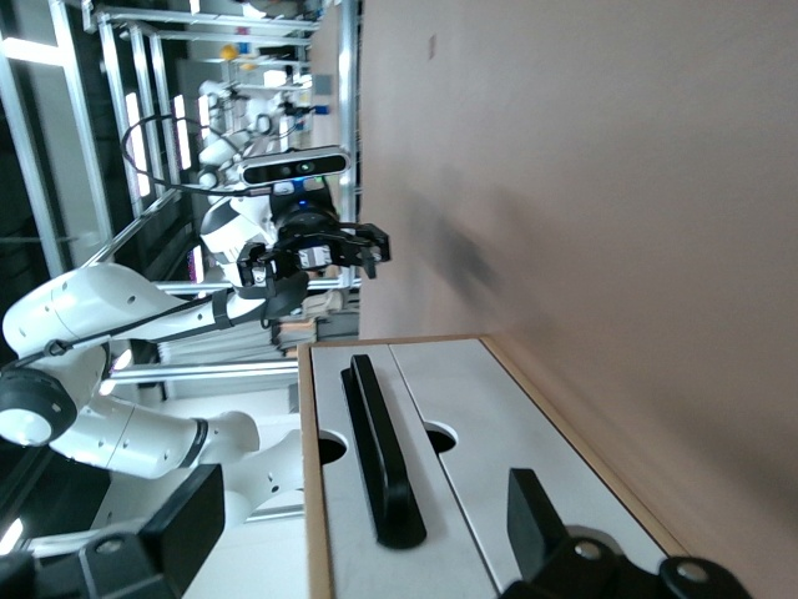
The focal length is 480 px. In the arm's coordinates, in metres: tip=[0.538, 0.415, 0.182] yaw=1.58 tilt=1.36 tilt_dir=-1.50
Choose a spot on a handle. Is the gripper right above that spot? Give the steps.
Handle: pixel (382, 456)
Going straight down, the gripper lands at: (796, 419)
Error right in the image ≈ -0.103 m
Error up in the image ≈ -0.049 m
Image right, in the arm's axes = (cos(yaw), sin(yaw)) = (cos(1.58), sin(1.58)) = (-0.009, 1.000)
Image up, in the arm's axes = (-sin(yaw), cos(yaw)) = (-1.000, -0.009)
Move = error right · image right + error up · image up = -0.103 · (-0.009, 1.000) + (-0.049) · (-1.000, -0.009) = (0.050, -0.103) m
Target = tip + move = (0.538, 0.415) + (0.050, -0.103) = (0.588, 0.312) m
Distance to move = √(0.050² + (-0.103)²) = 0.114 m
Lined up (within 0.02 m)? 0.114 ≥ 0.02, so no
